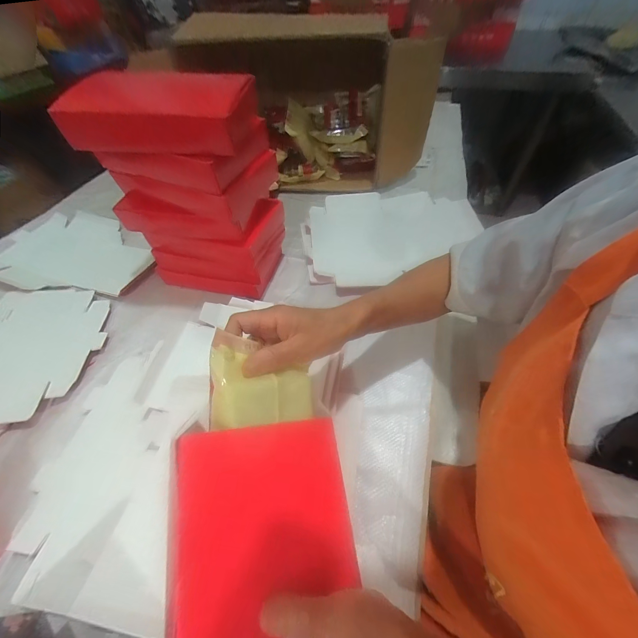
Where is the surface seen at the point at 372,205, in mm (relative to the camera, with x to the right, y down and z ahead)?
(129, -273, 695)

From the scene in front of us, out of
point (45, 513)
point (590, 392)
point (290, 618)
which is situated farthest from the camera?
point (45, 513)

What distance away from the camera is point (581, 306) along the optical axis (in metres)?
0.19

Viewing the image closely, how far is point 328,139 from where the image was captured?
27.14 inches

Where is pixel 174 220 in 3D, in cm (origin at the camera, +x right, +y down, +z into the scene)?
(-21.3, -14.5, 42.2)

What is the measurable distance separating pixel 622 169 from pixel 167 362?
20.32 inches

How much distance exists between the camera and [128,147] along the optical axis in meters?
0.32

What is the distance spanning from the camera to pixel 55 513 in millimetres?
316

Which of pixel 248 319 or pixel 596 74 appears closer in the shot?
pixel 248 319

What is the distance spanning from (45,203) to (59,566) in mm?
1683

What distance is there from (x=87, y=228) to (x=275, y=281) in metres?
0.50

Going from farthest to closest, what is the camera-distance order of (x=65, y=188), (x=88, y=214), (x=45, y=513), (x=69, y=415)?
(x=65, y=188)
(x=88, y=214)
(x=69, y=415)
(x=45, y=513)

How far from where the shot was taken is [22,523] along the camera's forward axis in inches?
12.32

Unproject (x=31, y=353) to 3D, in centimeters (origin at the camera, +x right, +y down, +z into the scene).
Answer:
(-44.1, 5.3, 44.1)

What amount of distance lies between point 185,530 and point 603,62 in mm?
2548

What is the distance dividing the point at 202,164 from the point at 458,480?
476 mm

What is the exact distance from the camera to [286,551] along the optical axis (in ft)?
0.64

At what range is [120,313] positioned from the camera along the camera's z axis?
49.9 centimetres

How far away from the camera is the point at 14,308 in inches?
19.62

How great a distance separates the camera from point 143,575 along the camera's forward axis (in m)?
0.26

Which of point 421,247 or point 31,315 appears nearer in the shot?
point 31,315

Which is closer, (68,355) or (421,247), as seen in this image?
(68,355)

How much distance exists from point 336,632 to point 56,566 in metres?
0.28
